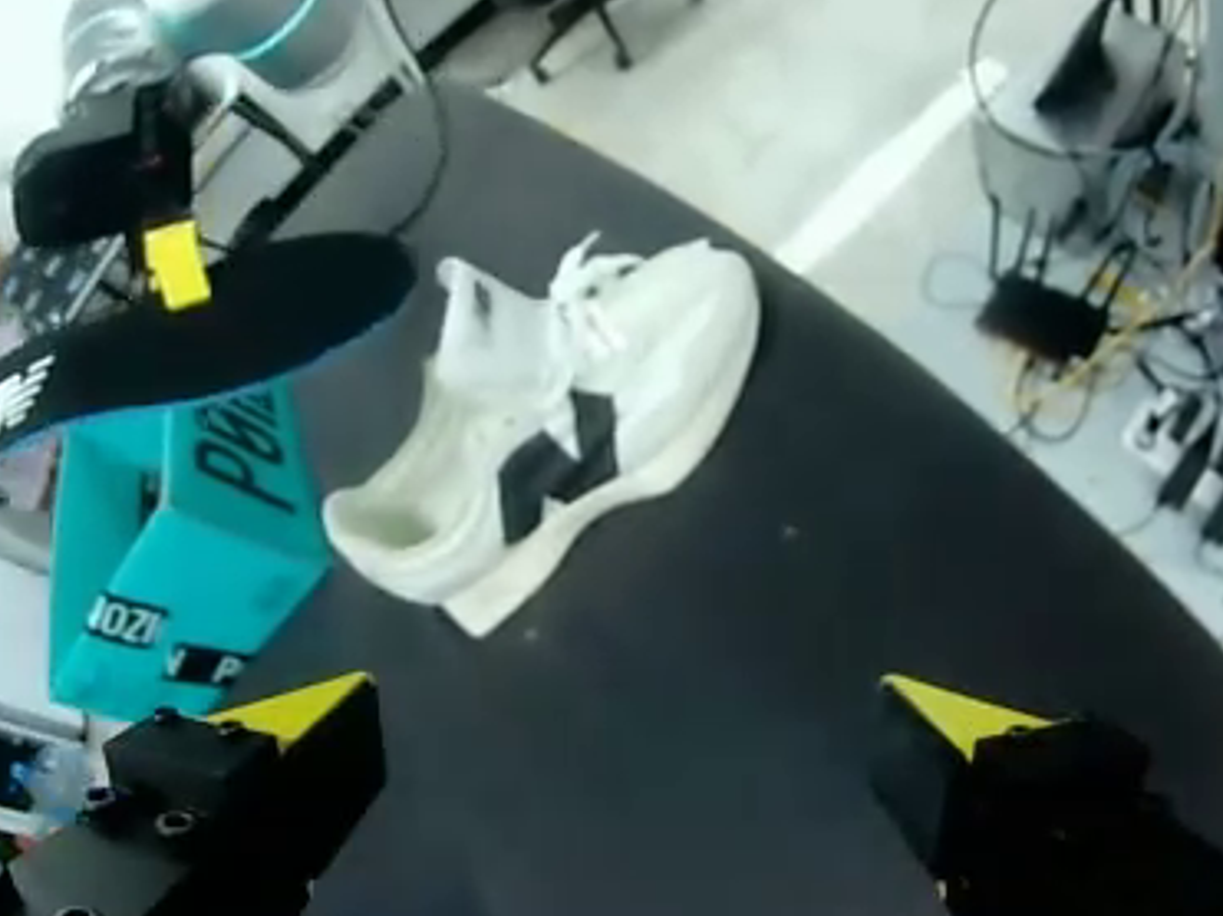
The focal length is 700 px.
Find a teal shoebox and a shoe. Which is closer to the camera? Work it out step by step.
Teal shoebox: at (186, 522), depth ≈ 41.7 cm
Shoe: at (575, 403), depth ≈ 36.8 cm
Compare the depths: 36.8 < 41.7
Answer: shoe
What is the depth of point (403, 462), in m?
0.400
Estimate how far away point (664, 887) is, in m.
0.298
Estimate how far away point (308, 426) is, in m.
0.632
